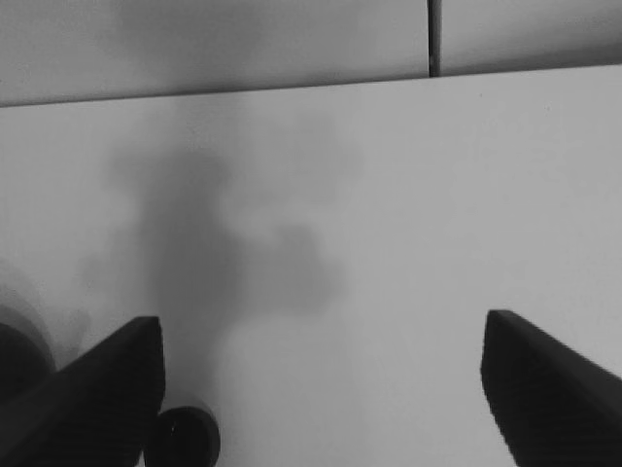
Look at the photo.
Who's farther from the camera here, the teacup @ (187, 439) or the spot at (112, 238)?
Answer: spot at (112, 238)
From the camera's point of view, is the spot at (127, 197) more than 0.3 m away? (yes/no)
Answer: Yes.
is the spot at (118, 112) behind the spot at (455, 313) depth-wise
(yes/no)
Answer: Yes.
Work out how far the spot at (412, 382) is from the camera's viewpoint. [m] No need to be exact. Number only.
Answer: 0.33
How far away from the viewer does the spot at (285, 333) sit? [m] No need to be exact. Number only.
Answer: 0.35
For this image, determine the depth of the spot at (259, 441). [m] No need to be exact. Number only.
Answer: 0.34
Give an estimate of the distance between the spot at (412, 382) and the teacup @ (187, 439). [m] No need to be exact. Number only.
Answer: 0.16
